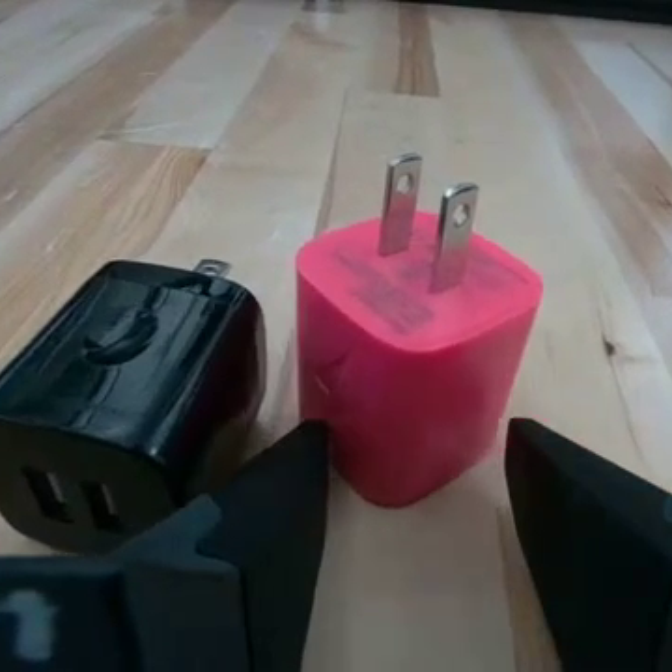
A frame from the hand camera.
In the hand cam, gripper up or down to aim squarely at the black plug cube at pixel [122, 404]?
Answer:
I'd say up.
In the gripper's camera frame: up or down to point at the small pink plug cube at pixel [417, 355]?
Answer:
Move the hand up.
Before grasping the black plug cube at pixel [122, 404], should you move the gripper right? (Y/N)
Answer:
N
